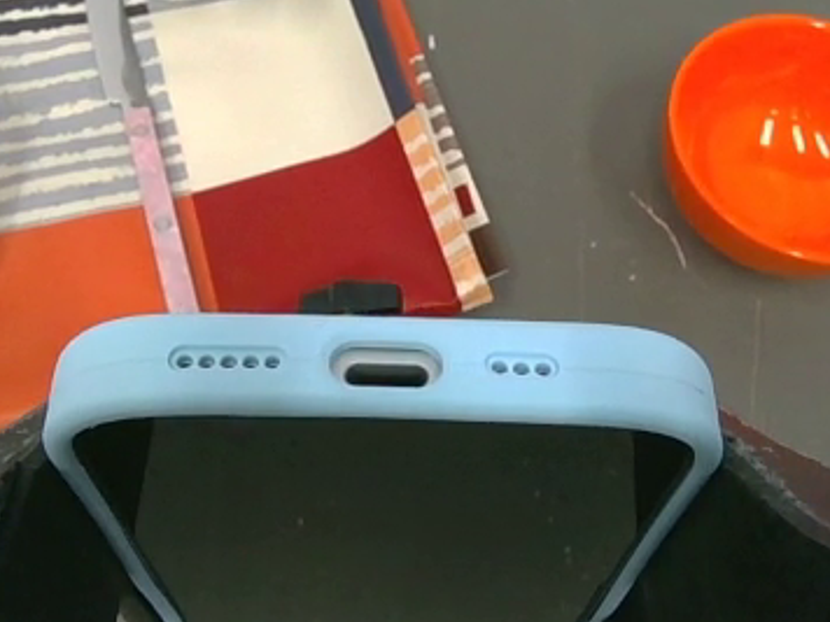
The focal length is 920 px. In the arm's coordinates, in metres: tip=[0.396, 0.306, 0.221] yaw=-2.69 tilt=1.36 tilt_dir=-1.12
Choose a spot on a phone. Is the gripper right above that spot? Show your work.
Phone: at (381, 527)
Spot straight below the gripper: (371, 572)
Offset right in the picture ~ -0.001 m
Offset up in the picture ~ -0.028 m (measured in the arm's xy plane; from this camera angle, the point appears above the landing spot)
Picture right, in the arm's axes = (cos(yaw), sin(yaw)) = (cos(-2.69), sin(-2.69)) = (-0.900, -0.436)
Picture up, in the arm's axes = (-sin(yaw), cos(yaw)) = (0.436, -0.900)
Move = offset right * picture right + offset up * picture up = -0.001 * (-0.900, -0.436) + (-0.028) * (0.436, -0.900) = (-0.011, 0.026) m
Goal = tip + move = (0.396, 0.306) + (-0.011, 0.026) = (0.385, 0.332) m
Distance to move = sqrt((-0.011)**2 + 0.026**2) = 0.028 m
Lined up (within 0.02 m)? 0.028 >= 0.02, so no
